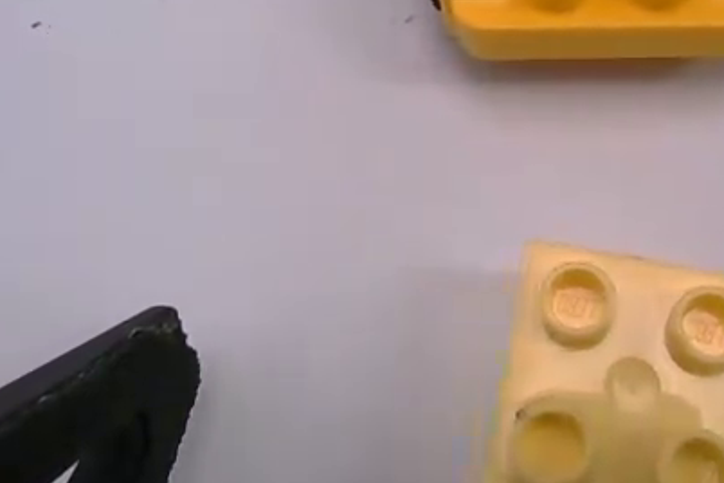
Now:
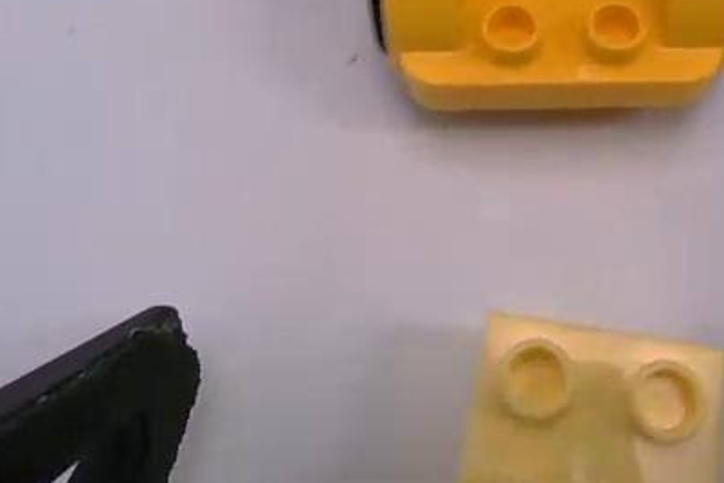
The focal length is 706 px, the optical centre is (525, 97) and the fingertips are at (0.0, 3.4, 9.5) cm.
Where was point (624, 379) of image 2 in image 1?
[666, 302]
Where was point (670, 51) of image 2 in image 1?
out of view
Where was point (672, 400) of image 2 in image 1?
[715, 329]
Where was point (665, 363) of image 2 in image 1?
[709, 288]
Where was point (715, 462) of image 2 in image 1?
out of view
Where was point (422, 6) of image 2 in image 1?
out of view
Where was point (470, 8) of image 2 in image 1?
out of view
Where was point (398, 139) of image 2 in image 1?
[446, 93]
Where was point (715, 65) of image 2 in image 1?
out of view
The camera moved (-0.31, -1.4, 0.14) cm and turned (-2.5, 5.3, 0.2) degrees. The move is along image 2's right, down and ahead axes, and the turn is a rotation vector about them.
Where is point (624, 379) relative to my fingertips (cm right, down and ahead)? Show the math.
Match in image 1: (666, 302)
Lens distortion: small
With the camera's turn undone = (666, 302) rotated by (2.5, -5.3, -0.2) degrees = (599, 266)
Shift in y = 266 - 379 = -113 px
Pixels from centre = 266 - 97 = 169 px
Depth = (focal length * move down - pixels from centre * move ahead) / shift = (706 * (-1.4) - 169 * 0.14) / (-113) = (-988.4 - 23.66) / (-113) = -1012.06 / (-113) = 9.0 cm
Right of the camera = (x - centre x) * depth / focal length = (624 - 525) * 9.0 / 706 = 1.3 cm
Down from the camera = (y - centre y) * depth / focal length = (379 - 97) * 9.0 / 706 = 3.6 cm
Offset = (right, down, depth) - fingertips = (1.3, 3.6, 9.0) - (0.0, 3.4, 9.5) = (1.3, 0.2, -0.5) cm
If I closed now, would that point be between the fingertips? yes
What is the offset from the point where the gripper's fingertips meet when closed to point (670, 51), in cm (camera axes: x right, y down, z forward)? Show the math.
Match in image 1: out of view, so can't triangulate
Estimated depth: about 11.2 cm
Right of the camera = (x - centre x) * depth / focal length = (670 - 525) * 11.2 / 706 = 2.3 cm
Down from the camera = (y - centre y) * depth / focal length = (51 - 97) * 11.2 / 706 = -0.7 cm
Offset = (right, down, depth) - fingertips = (2.3, -0.7, 11.2) - (0.0, 3.4, 9.5) = (2.3, -4.1, 1.7) cm
If I closed now, would that point be between the fingertips? no
